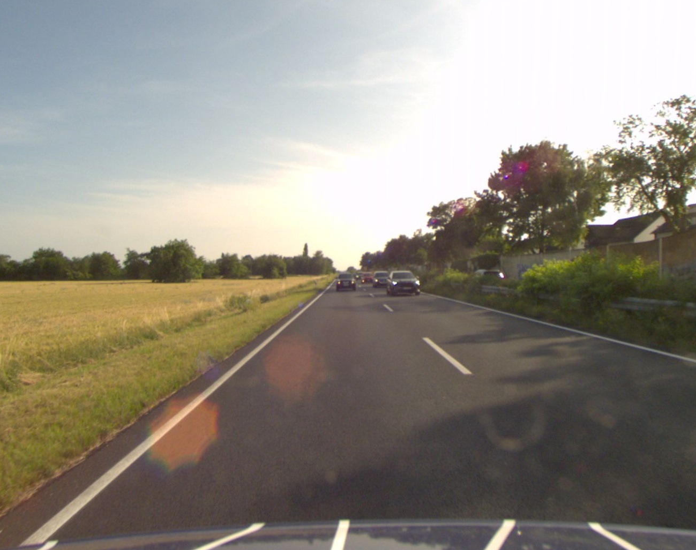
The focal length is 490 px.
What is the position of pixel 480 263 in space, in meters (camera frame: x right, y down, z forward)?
(18.65, -1.56, 68.64)

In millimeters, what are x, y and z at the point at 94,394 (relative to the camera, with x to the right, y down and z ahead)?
(-3734, 1760, 7150)

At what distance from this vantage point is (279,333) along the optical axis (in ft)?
44.4

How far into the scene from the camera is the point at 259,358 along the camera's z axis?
987 cm

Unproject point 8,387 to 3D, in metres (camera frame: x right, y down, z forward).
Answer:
(-6.93, 2.29, 9.89)

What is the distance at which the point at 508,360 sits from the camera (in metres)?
8.87

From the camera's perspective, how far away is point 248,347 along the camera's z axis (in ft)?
36.8

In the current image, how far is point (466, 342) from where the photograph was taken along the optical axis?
36.3 ft

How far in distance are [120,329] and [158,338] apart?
1324 mm

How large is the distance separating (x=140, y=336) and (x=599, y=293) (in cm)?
1440

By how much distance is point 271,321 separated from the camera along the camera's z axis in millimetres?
16194

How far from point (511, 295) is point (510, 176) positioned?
42.2 m

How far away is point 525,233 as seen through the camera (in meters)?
56.2

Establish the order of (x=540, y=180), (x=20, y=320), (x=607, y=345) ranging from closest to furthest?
(x=607, y=345), (x=20, y=320), (x=540, y=180)

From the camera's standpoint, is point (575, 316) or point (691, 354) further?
point (575, 316)

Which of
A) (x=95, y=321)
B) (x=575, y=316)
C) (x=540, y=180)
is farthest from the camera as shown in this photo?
(x=540, y=180)

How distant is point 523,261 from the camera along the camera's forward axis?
53.2 meters

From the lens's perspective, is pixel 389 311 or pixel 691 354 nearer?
pixel 691 354

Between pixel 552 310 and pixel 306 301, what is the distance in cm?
1498

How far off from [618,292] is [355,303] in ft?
47.3

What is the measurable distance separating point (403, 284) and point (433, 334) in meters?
20.1

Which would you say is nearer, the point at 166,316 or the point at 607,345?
the point at 607,345

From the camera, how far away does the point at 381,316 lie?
1804 cm
